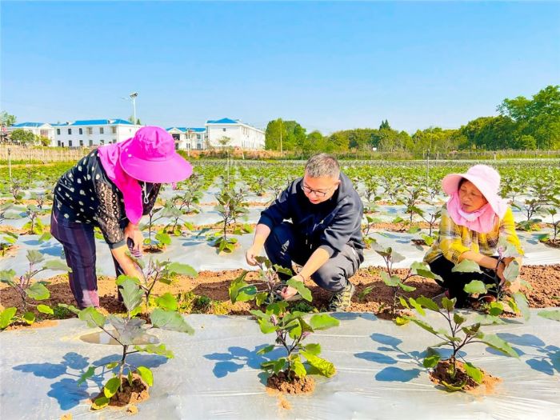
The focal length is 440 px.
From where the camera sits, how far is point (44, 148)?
3222 cm

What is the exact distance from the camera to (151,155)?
2025mm

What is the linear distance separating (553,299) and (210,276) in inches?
92.8

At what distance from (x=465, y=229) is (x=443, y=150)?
3935cm

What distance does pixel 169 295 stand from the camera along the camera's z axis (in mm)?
1756

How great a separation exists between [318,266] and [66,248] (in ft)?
4.53

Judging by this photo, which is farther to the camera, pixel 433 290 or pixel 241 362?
pixel 433 290

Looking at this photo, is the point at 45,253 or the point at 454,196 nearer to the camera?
the point at 454,196

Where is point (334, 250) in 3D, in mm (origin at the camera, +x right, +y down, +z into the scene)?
(292, 216, 2355)

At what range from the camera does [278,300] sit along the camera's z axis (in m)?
2.44

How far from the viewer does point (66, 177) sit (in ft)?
7.51

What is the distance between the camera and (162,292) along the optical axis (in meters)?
2.91

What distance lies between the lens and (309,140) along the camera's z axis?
2141 inches

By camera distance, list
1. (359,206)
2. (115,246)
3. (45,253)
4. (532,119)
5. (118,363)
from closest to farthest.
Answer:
1. (118,363)
2. (115,246)
3. (359,206)
4. (45,253)
5. (532,119)

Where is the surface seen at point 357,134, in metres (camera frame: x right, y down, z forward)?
(11.58, -11.40, 65.38)

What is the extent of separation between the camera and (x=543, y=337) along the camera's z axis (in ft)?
6.64

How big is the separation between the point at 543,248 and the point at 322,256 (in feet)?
9.43

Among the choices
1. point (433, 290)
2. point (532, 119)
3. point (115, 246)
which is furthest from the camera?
point (532, 119)

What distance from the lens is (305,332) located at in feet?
5.60

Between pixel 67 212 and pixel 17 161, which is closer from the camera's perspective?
pixel 67 212

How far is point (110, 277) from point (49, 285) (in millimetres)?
435

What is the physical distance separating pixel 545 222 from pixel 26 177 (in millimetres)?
11188

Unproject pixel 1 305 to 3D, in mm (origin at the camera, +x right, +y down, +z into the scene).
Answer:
(-1690, 577, 2643)
